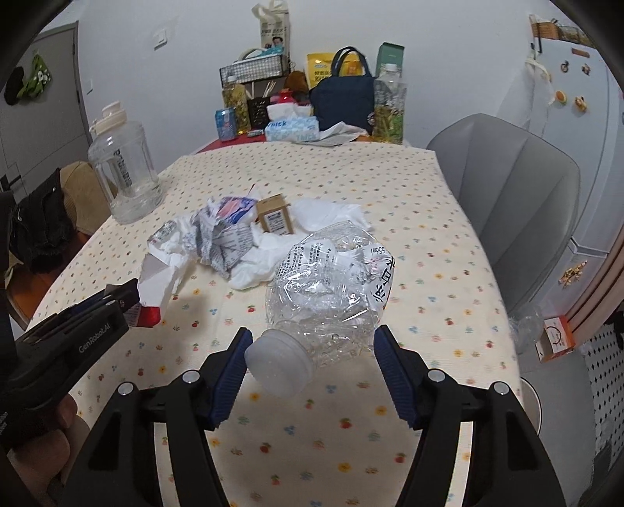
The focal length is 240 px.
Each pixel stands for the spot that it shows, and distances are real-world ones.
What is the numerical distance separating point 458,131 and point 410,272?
56.8 cm

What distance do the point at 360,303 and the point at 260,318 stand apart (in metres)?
0.106

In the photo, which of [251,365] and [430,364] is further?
[430,364]

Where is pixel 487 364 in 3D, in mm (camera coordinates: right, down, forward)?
(147, 82, 149)

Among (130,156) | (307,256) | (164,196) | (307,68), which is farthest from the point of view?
(307,68)

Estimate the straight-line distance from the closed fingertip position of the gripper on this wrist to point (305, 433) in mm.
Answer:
74

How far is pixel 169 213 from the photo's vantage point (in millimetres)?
347

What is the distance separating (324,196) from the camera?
34.3 centimetres

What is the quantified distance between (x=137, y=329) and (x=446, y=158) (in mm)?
750

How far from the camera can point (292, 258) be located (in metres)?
0.144

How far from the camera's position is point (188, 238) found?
0.696ft

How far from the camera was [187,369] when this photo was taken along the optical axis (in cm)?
16.4

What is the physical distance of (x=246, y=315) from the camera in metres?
0.202

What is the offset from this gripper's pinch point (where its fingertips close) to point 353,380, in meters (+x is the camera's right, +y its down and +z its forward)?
(0.029, 0.045, 0.028)

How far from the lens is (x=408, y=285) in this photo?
21.7 centimetres

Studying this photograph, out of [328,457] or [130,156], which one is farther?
[130,156]

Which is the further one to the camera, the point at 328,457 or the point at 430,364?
the point at 430,364

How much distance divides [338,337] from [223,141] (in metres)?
0.777

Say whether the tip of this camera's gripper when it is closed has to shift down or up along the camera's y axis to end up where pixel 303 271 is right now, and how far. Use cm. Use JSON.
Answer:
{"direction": "up", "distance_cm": 3.4}

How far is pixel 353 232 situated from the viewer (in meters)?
0.154

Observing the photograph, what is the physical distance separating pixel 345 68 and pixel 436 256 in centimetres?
73.0

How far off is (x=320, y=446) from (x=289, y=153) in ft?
1.756

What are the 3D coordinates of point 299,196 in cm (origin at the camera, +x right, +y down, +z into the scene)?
(-1.8, -10.5, 34.5)

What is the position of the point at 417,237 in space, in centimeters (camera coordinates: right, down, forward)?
(12.8, -3.6, 26.8)

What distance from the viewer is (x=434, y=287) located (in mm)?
212

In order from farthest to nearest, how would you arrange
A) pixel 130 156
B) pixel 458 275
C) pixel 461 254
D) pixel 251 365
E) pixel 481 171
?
pixel 481 171 → pixel 130 156 → pixel 461 254 → pixel 458 275 → pixel 251 365

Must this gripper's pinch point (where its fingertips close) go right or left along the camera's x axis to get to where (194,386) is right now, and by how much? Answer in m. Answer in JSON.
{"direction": "left", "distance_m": 0.041}
